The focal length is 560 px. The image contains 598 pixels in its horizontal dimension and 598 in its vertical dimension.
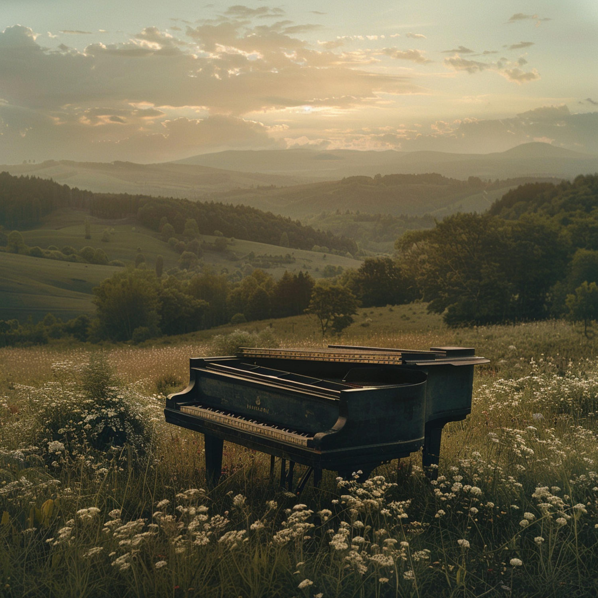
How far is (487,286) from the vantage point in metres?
44.4

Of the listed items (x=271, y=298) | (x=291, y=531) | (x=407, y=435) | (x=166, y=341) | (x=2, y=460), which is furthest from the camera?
(x=271, y=298)

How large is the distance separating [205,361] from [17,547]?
2.55 meters

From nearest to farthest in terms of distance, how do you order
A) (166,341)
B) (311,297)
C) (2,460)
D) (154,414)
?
(2,460)
(154,414)
(311,297)
(166,341)

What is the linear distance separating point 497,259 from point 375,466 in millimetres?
45471

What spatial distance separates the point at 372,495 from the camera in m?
4.26

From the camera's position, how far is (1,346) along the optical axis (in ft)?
211

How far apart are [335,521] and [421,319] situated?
1718 inches

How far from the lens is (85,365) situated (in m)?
7.47

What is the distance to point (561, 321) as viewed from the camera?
1282 inches

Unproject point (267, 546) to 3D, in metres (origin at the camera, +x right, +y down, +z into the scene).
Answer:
(-0.22, 1.72, 3.93)

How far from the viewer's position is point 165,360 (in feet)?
65.7

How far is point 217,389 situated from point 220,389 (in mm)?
67

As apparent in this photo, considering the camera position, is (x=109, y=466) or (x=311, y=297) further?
(x=311, y=297)

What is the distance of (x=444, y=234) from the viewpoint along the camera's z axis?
4762 centimetres

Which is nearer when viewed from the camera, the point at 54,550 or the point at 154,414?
the point at 54,550

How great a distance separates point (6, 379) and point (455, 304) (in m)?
35.5

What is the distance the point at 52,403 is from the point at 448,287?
4211 cm

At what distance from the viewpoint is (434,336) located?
2814 cm

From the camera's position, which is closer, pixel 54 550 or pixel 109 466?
pixel 54 550

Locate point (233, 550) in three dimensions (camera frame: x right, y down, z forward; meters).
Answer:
(-0.46, 1.78, 4.01)

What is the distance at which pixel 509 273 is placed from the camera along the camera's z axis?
46.9 m

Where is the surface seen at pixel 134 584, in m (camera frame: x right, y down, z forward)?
(-1.09, 1.88, 3.72)
